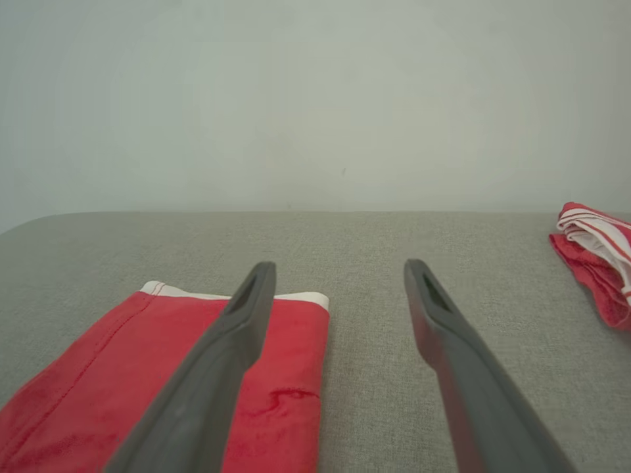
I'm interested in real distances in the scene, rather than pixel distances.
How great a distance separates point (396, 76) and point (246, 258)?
1.056 feet

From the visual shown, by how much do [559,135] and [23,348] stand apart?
0.653 m

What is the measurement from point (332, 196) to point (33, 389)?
458mm

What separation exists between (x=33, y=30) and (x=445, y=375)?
792 mm

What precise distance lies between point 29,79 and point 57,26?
135 millimetres

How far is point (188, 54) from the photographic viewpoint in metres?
0.516

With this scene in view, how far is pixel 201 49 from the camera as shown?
507 millimetres

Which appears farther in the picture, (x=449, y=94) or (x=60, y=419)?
(x=449, y=94)

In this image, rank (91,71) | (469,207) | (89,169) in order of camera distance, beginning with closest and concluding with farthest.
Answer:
(469,207) < (91,71) < (89,169)

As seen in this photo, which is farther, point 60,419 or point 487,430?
point 60,419

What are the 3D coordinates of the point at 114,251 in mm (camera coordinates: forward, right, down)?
(411, -241, 19)

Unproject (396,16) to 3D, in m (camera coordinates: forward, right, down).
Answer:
(0.412, 0.102, -0.278)

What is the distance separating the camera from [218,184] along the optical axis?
0.628 meters

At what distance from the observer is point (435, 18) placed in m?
0.400

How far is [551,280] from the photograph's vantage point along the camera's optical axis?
0.250 metres

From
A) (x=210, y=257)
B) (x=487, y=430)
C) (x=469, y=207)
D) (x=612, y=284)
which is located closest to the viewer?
(x=487, y=430)

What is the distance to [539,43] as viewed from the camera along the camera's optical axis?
377mm

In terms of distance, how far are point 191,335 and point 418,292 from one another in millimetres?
169

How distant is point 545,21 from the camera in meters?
0.365

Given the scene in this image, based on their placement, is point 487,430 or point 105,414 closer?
point 487,430

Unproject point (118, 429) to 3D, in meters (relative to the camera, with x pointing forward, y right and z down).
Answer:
(0.166, -0.101, 0.099)

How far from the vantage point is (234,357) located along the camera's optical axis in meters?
0.077

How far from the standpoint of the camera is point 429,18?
40.2cm
